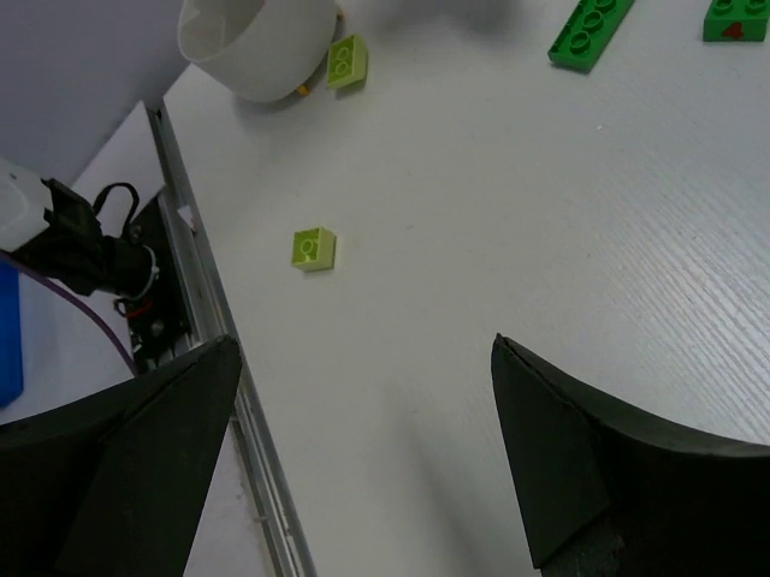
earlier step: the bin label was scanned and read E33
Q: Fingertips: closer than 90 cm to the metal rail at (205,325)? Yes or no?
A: Yes.
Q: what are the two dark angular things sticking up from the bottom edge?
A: the gripper's fingers
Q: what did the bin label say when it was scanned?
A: the bin label read E33.
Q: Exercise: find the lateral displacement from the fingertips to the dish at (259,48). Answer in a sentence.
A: In the left-right direction, the dish at (259,48) is displaced from the claw by 11 cm to the left.
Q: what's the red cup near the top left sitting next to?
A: that cup-like container is actually white, and it's next to a small yellow-green brick.
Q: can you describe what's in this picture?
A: a gripper is over a pale tabletop with a few toy bricks and a rounded container on it, and some cables and equipment sit off to the left.
